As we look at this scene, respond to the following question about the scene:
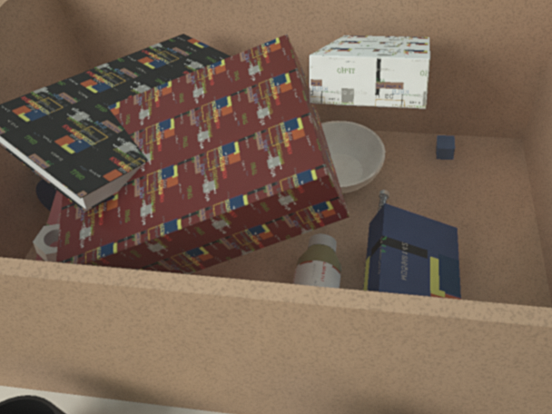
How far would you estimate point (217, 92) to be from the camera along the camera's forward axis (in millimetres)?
429

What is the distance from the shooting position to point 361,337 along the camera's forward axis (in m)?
0.303

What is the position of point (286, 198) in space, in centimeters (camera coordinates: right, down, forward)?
(0.8, -0.6, 36.0)

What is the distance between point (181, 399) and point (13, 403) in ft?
0.419

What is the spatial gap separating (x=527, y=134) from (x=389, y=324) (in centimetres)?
45.0

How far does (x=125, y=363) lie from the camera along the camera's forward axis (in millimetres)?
408

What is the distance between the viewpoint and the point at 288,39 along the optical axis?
1.418 ft

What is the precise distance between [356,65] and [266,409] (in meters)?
0.296

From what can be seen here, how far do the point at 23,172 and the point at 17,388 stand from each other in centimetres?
22.9

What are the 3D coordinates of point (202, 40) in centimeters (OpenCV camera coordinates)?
(-8.9, -20.4, 62.6)

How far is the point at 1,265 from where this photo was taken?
325mm

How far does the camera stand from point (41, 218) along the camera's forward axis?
2.063 ft

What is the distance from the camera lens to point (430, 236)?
503 mm

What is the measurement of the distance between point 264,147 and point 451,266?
236 mm

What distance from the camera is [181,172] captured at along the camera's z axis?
396 millimetres

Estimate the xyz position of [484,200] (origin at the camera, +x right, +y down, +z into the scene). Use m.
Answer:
(0.249, -0.008, 0.585)

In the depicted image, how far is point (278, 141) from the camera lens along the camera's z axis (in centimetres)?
37.7
